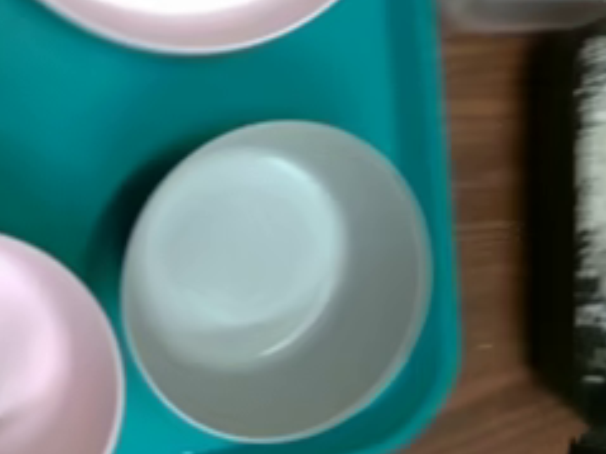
Q: When you look at this picture and think about how far things are from the camera, which would you say is nearer, the spot at (313, 82) or the spot at (526, 356)?
A: the spot at (313, 82)
Q: Where along the depth axis is the spot at (346, 79), counting from the camera? I need it in centimeters.
A: 35.6 centimetres
Q: Which is closest to the camera between the spot at (117, 64) and the spot at (488, 396)?
A: the spot at (117, 64)
Q: distance from the spot at (346, 79) to the spot at (526, 356)? I need it in centimeters.
A: 16.4 centimetres
Q: How far are the spot at (488, 396) and the spot at (117, 64) from each other? I need it in centimeters.
A: 23.5 centimetres
